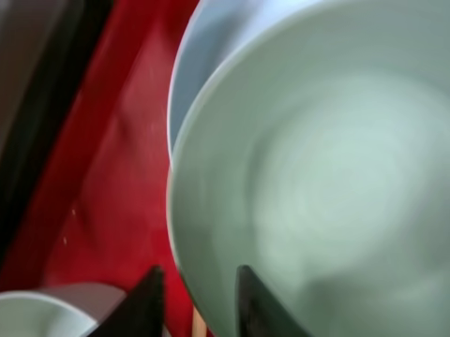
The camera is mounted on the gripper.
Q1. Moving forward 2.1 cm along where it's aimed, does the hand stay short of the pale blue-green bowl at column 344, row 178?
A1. Yep.

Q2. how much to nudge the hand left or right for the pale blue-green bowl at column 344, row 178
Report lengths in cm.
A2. Right 5.8 cm.

